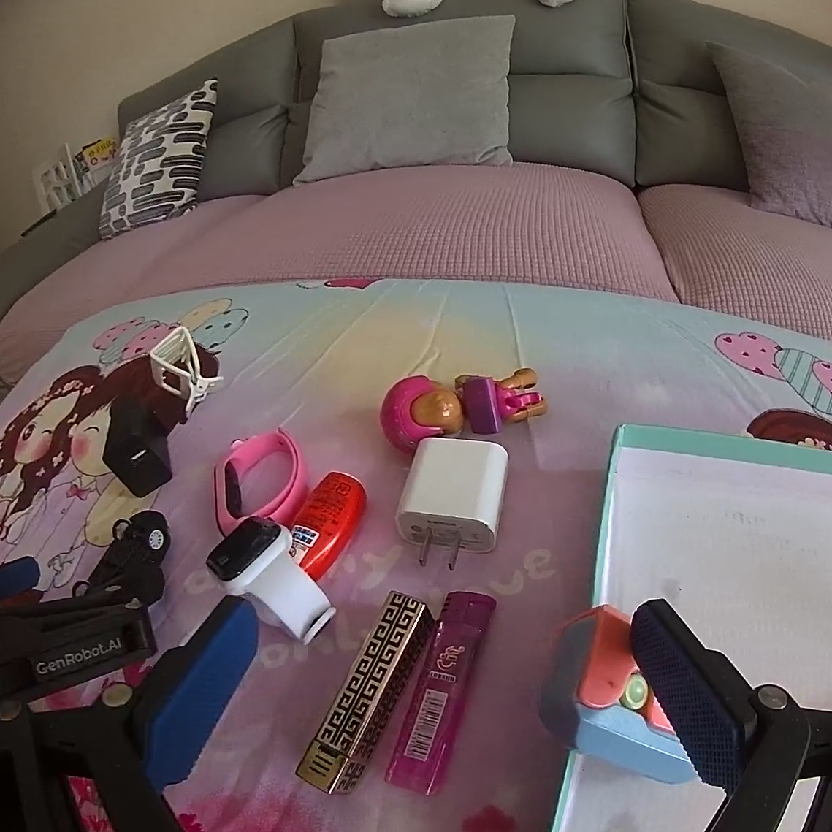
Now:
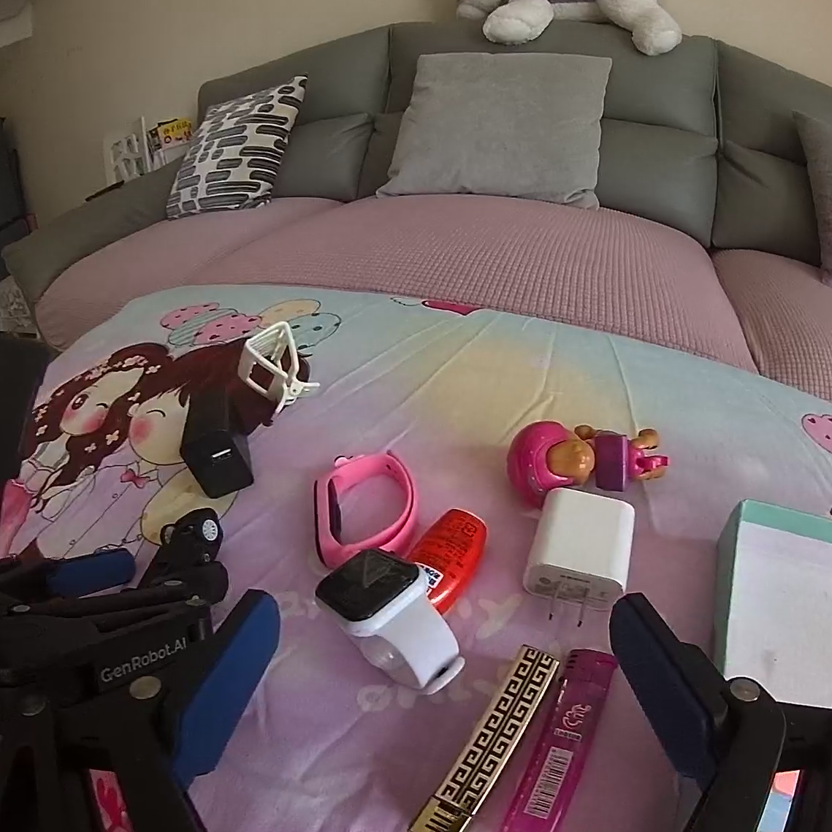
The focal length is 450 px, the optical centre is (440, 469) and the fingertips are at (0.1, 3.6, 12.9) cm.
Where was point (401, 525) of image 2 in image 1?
[287, 493]
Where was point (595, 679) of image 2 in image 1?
[468, 620]
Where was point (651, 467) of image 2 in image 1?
[523, 405]
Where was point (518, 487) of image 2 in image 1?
[394, 443]
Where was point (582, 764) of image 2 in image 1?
[462, 706]
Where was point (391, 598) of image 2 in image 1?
[255, 557]
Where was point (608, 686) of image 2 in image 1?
[487, 627]
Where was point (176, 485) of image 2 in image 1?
[111, 492]
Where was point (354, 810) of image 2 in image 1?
[262, 760]
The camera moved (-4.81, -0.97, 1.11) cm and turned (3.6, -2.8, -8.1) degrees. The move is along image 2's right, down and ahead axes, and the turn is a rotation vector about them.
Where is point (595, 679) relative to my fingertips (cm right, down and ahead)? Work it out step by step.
In image 1: (468, 620)
Lens distortion: too large to triangulate
Estimated depth ≈ 14.8 cm
Right of the camera ≈ 5.8 cm
Down from the camera ≈ 7.9 cm
Offset = (right, down, depth) - fingertips = (5.8, 7.9, 14.8) - (0.1, 3.6, 12.9) = (5.7, 4.3, 1.9) cm
Would closing now pinch that exact spot? no
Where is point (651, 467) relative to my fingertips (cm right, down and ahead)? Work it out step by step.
In image 1: (523, 405)
Lens distortion: too large to triangulate
Estimated depth ≈ 19.2 cm
Right of the camera ≈ 9.8 cm
Down from the camera ≈ -0.1 cm
Offset = (right, down, depth) - fingertips = (9.8, -0.1, 19.2) - (0.1, 3.6, 12.9) = (9.7, -3.7, 6.3) cm
Would closing now pinch that exact spot? no
